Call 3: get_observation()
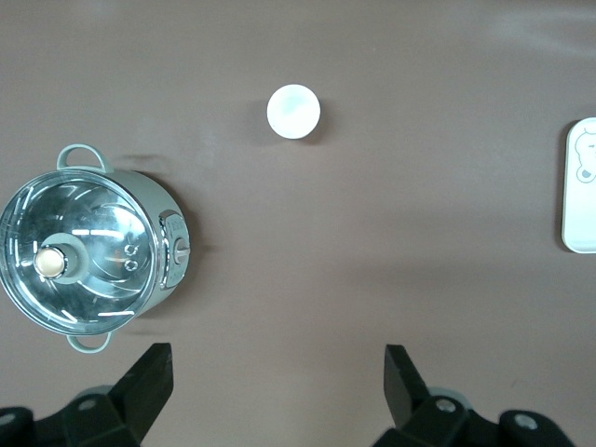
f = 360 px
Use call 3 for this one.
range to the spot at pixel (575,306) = 616 millimetres
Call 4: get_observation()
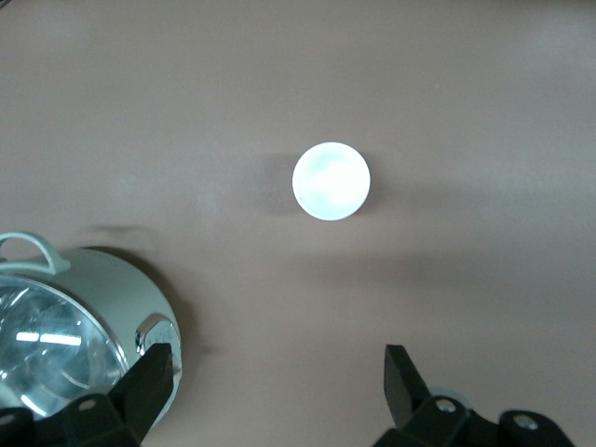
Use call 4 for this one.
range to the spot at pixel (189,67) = 436 millimetres
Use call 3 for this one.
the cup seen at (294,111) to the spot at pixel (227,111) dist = 134 millimetres
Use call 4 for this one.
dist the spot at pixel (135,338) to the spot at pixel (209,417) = 194 millimetres
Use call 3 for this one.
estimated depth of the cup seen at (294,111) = 542 millimetres
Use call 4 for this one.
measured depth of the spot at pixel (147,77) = 439 millimetres
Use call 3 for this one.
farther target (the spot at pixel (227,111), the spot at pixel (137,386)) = the spot at pixel (227,111)
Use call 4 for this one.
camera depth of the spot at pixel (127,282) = 401 millimetres
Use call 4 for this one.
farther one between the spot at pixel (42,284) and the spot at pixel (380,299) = the spot at pixel (380,299)
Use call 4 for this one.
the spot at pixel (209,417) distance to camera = 479 millimetres
